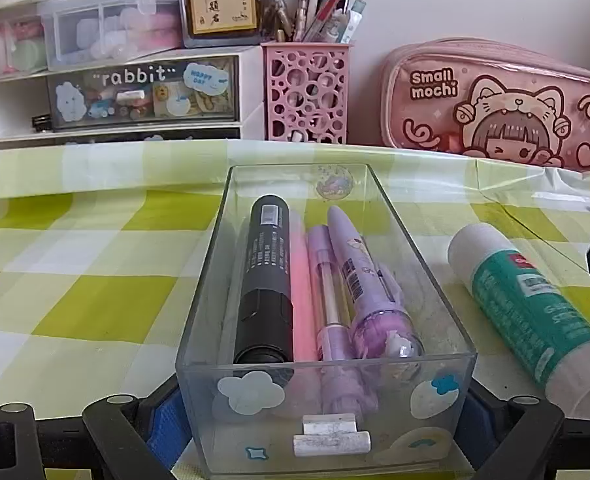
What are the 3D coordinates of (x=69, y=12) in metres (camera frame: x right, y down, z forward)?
(-0.157, -0.158, 0.286)

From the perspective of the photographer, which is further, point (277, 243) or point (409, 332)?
point (277, 243)

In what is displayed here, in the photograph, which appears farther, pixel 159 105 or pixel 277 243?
pixel 159 105

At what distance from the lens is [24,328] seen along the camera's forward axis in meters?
0.196

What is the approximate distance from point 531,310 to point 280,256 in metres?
0.095

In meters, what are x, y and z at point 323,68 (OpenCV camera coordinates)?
(0.023, -0.143, 0.390)

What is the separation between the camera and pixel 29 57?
30.7 centimetres

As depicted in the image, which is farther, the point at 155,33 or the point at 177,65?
the point at 155,33

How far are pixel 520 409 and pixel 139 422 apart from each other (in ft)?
0.274

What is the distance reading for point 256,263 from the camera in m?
0.173

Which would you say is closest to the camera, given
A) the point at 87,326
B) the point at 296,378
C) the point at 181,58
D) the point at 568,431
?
the point at 568,431

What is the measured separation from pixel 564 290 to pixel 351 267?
4.75 inches

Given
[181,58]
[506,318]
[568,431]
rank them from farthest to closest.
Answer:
[181,58] > [506,318] > [568,431]

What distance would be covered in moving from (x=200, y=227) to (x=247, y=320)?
157 mm

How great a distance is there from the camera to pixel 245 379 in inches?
4.20

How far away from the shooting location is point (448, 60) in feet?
1.167

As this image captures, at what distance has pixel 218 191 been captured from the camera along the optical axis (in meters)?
0.336

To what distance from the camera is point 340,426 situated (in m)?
0.112

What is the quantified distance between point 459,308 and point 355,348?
7.8cm

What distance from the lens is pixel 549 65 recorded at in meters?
0.348

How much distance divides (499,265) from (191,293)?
0.137 meters

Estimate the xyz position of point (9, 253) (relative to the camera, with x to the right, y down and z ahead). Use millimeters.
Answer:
(-177, 6, 265)

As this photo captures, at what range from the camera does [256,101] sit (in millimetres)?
377
